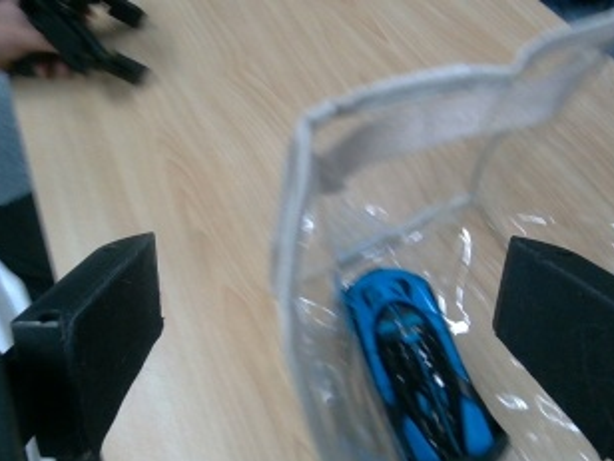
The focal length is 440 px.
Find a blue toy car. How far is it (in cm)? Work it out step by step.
Pixel: (419, 368)
Edge pixels: (379, 393), (457, 354)
Size in pixels = √((457 - 379)² + (393 - 354)²) = 87 px
True size ≈ 6.1 cm
Distance = focal length × true size / size in pixels = 440 × 6.1 / 87 = 30.9 cm
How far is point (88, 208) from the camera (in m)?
0.398
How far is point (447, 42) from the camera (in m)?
0.490
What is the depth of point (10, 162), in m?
1.201
